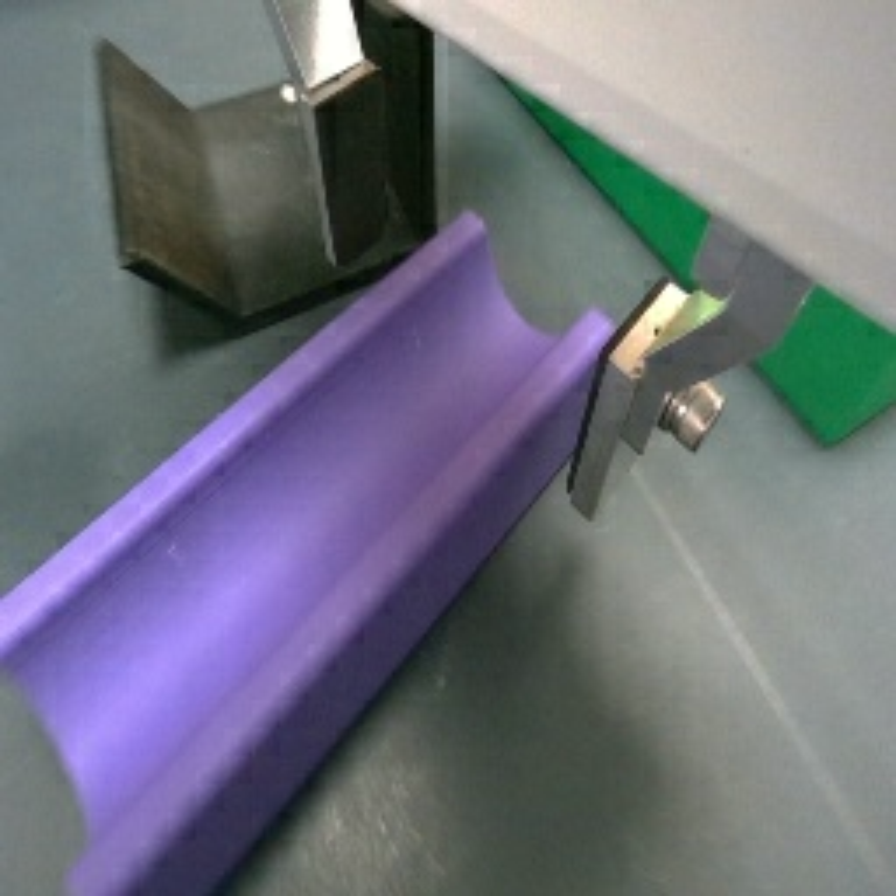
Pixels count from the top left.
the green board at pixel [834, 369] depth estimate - 16 cm
